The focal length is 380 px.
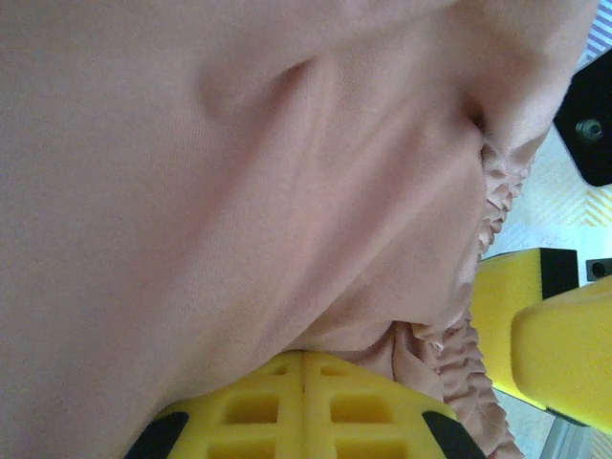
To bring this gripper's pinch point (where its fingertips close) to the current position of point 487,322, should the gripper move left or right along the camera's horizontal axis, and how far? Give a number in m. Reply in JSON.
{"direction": "right", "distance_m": 0.067}

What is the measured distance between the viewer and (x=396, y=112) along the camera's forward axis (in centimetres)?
9.0

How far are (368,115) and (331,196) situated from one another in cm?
2.0

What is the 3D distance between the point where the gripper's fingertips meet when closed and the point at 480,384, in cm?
6.4

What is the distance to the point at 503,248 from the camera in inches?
8.87

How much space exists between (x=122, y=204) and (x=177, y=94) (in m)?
0.02

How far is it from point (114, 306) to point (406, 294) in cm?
6.8

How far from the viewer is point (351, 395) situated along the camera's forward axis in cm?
7.1

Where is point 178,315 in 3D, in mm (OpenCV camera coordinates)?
(-21, 15, 65)

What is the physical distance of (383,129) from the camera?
0.291 feet

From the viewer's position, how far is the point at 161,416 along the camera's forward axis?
0.204 feet

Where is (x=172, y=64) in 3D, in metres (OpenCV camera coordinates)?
(-0.022, -0.028, 0.064)

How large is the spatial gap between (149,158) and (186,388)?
0.138 ft

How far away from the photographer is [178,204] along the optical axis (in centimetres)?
6.8

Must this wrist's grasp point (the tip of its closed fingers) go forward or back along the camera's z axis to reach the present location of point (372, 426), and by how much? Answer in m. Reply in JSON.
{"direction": "back", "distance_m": 0.034}

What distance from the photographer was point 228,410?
6.7cm

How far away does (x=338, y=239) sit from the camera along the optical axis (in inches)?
3.36

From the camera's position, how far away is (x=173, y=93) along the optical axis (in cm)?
6.5

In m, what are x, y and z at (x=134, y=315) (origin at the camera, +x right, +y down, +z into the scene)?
(-0.029, 0.015, 0.065)

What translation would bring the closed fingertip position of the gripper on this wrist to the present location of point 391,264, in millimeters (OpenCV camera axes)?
(23, -27, 4)
